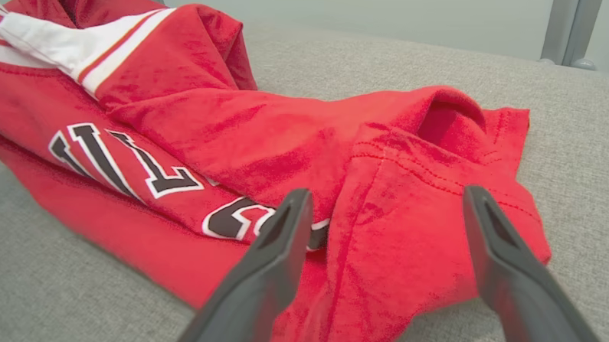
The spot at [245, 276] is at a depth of 8 cm.
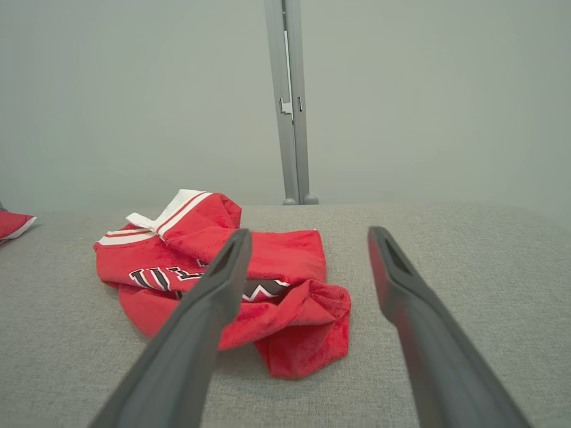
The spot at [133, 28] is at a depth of 65 cm.
